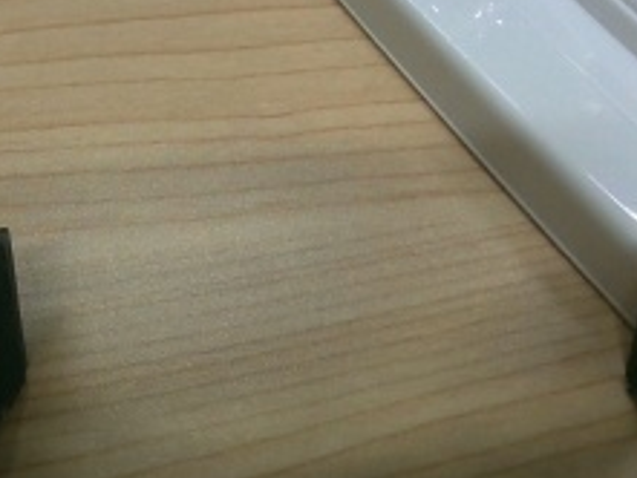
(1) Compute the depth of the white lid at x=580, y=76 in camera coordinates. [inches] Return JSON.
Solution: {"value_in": 4.4}
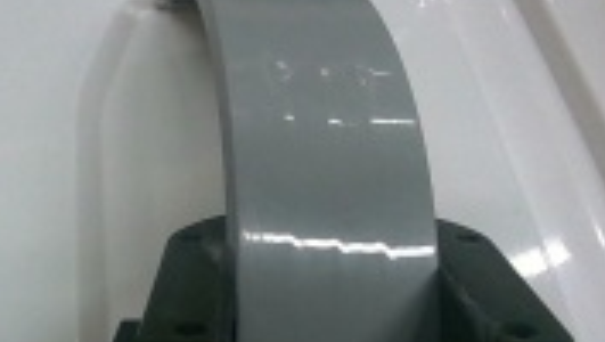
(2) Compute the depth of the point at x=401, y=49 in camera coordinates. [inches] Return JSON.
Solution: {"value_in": 7.9}
